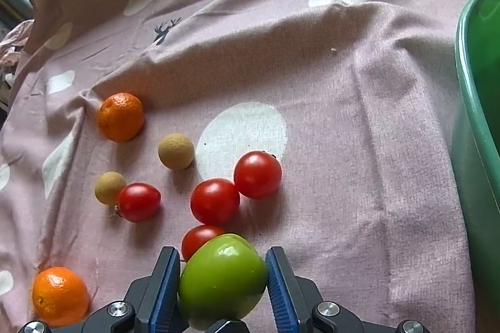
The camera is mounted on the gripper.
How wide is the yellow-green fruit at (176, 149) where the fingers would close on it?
2.6 cm
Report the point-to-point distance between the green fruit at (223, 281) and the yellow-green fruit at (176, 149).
11.8 cm
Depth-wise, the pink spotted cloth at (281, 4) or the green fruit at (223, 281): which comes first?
The green fruit
